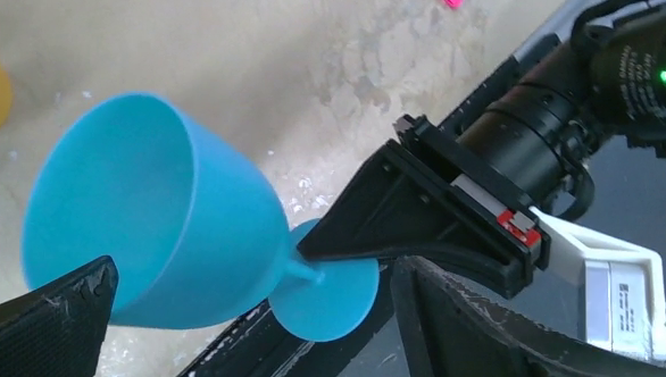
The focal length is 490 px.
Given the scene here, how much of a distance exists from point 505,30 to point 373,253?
43.4cm

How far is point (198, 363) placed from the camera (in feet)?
1.380

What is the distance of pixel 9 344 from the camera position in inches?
3.40

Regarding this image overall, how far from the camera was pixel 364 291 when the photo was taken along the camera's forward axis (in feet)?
0.929

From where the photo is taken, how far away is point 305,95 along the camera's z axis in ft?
1.541

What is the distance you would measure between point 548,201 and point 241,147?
0.863ft

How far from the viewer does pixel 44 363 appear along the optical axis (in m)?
0.099

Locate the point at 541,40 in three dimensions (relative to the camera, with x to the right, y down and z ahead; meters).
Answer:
(0.256, -0.183, 0.623)

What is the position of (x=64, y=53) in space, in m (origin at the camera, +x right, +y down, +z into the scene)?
(-0.212, -0.106, 0.365)

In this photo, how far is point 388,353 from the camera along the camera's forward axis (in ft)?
1.676

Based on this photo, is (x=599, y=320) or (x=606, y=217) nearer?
(x=599, y=320)

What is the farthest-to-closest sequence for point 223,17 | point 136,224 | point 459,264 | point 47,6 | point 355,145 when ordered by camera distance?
1. point 355,145
2. point 223,17
3. point 47,6
4. point 459,264
5. point 136,224

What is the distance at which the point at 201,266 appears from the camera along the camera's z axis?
160 mm

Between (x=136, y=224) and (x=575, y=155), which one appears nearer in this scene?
(x=136, y=224)

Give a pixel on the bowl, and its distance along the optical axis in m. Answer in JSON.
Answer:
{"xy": [165, 214], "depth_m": 0.196}

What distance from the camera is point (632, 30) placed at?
0.232 m

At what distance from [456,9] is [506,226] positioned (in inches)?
15.59

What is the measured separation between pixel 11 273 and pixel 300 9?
1.109ft
